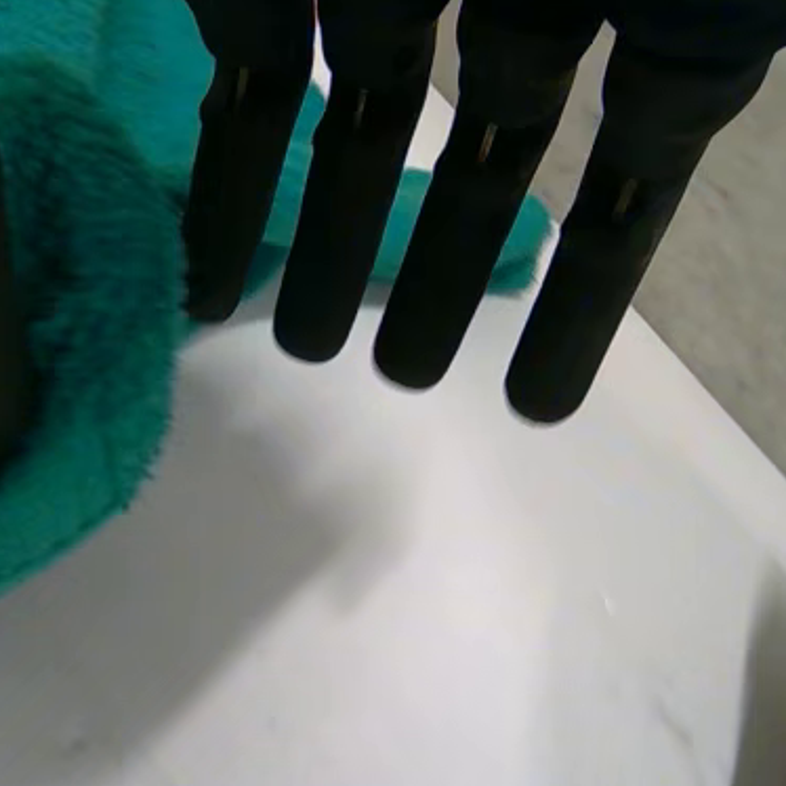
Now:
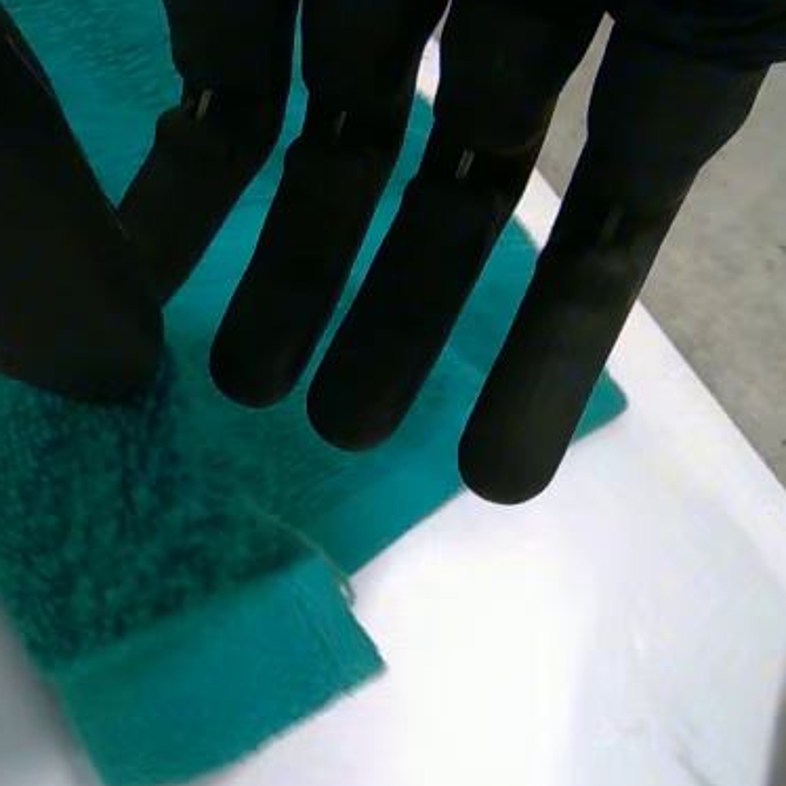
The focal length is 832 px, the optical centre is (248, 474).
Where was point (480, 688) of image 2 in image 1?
[454, 668]
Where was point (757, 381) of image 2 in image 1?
[709, 327]
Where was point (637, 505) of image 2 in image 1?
[599, 465]
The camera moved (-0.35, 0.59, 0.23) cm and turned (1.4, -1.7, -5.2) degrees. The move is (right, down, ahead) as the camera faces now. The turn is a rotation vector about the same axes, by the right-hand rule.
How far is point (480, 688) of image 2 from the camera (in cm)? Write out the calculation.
Same point in image 1: (454, 668)
Lens distortion: small
Without the rotation = (454, 668) rotated by (-1.4, 1.7, 5.2) degrees = (462, 710)
Disparity in y = 710 - 688 = 22 px
Pixels from centre = 710 - 474 = 236 px
Depth = (focal length · move down - pixels from centre · move ahead) / disparity = (832 · 0.59 - 236 · 0.23) / 22 = (490.88 - 54.28) / 22 = 436.6 / 22 = 19.8 cm
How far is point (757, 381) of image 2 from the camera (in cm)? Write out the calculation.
Same point in image 1: (709, 327)
Lens distortion: small
Without the rotation = (709, 327) rotated by (-1.4, 1.7, 5.2) degrees = (751, 390)
Disparity in y = 390 - 381 = 9 px, too small to triangulate
Depth by eye ≈ 56.6 cm
